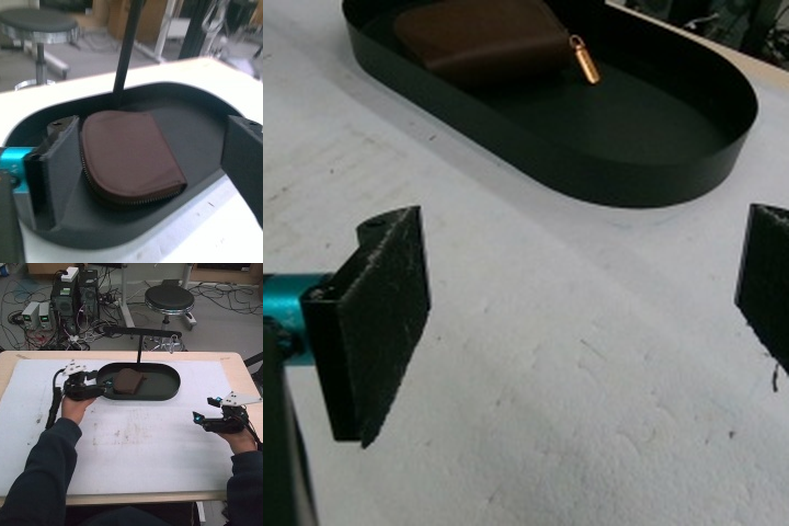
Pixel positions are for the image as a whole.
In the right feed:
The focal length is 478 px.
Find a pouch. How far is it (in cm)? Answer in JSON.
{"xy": [481, 36], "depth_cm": 29.6}
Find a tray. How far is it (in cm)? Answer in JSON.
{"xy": [652, 136], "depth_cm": 29.3}
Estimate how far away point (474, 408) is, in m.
0.175
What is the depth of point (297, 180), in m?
0.246
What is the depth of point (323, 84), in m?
0.306
